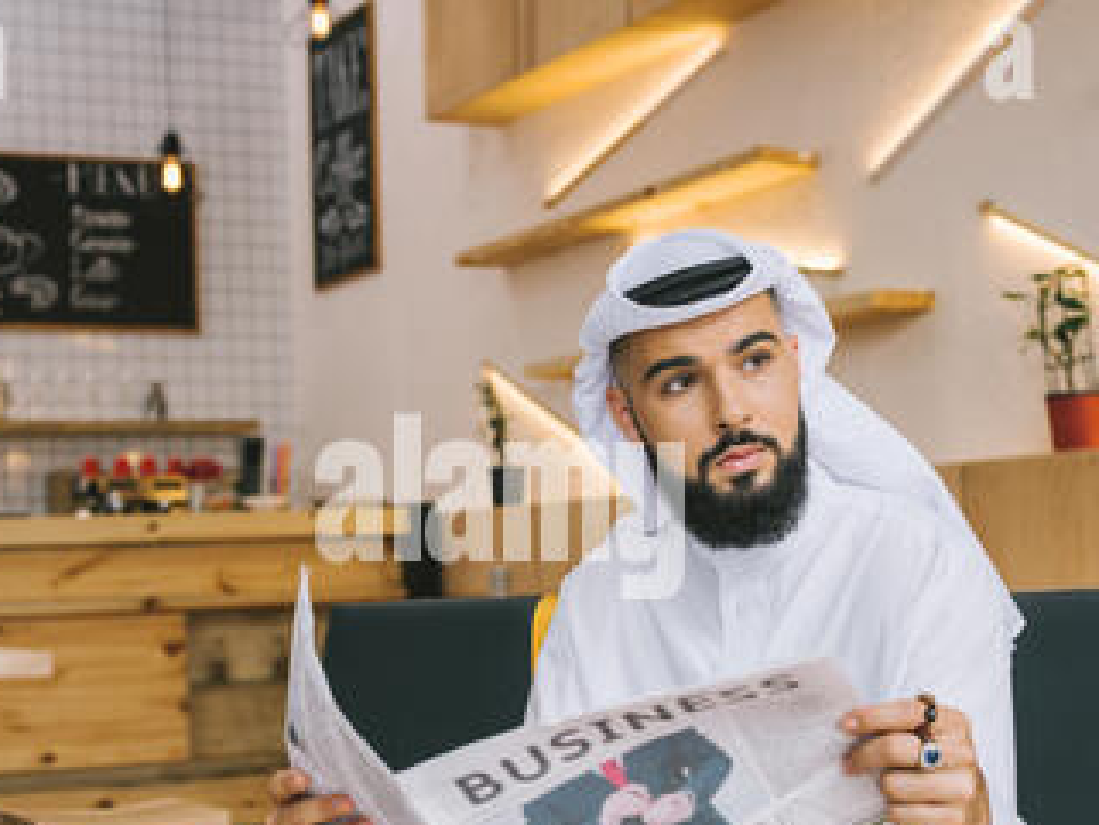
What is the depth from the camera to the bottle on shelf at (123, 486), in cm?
613.1
